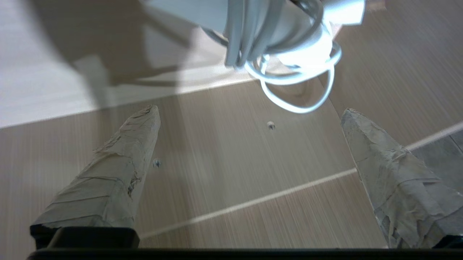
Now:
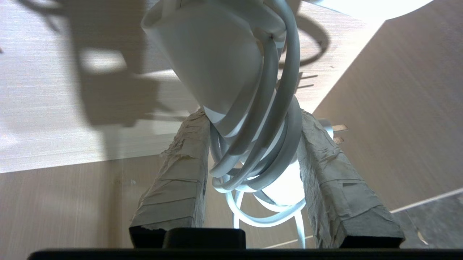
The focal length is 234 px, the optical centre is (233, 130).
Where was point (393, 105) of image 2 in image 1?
out of view
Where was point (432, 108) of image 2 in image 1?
out of view
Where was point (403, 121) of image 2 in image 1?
out of view
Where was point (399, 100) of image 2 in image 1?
out of view
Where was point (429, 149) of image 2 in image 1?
out of view
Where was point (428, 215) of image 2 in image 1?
out of view
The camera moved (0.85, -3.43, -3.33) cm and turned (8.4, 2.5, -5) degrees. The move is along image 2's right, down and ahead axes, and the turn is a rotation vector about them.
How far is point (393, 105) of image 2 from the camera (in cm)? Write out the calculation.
In image 1: out of view, so can't triangulate
Depth ≈ 17.4 cm
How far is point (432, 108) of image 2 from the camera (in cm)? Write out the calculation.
In image 1: out of view, so can't triangulate
Depth ≈ 14.9 cm
